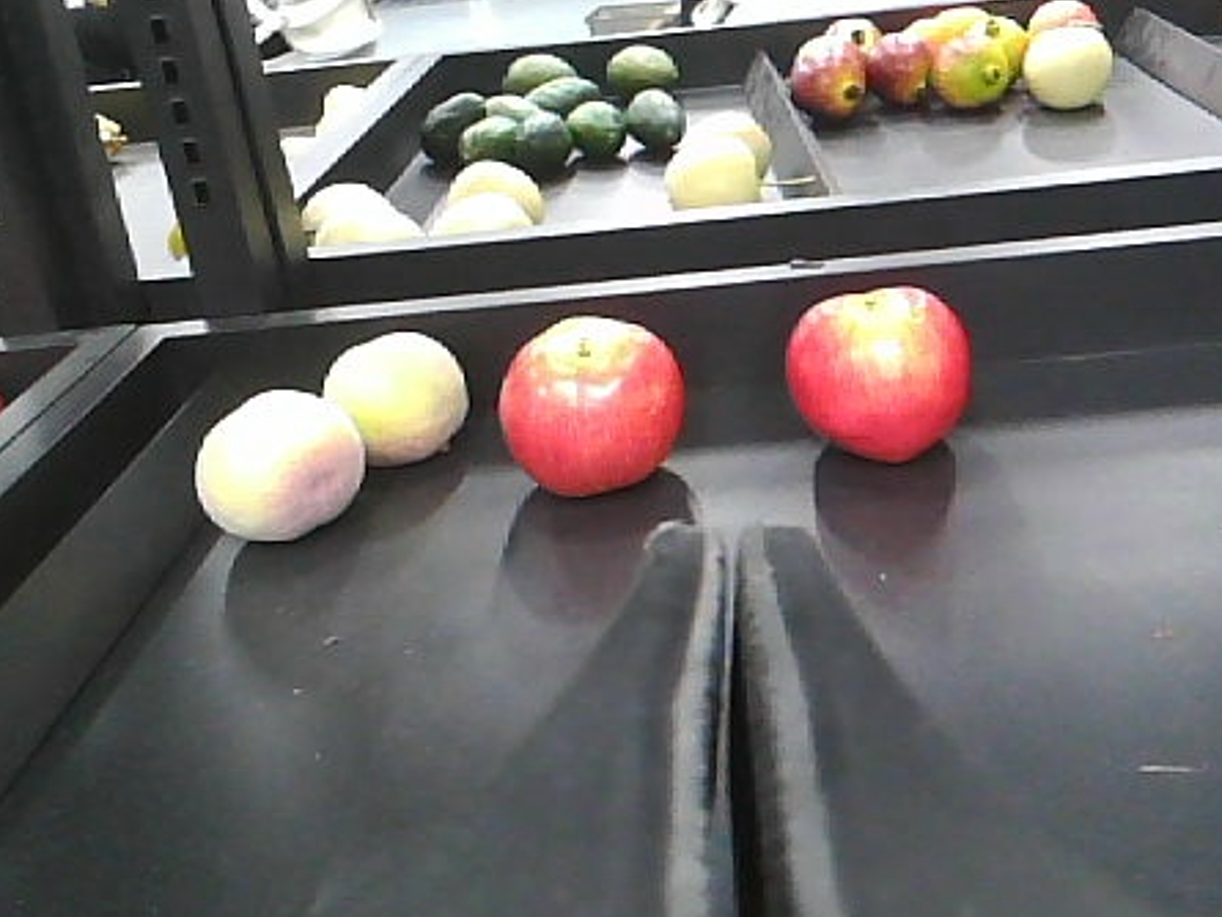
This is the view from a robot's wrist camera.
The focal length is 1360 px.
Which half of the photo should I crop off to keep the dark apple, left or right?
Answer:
left
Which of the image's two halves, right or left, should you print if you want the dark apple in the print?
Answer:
right
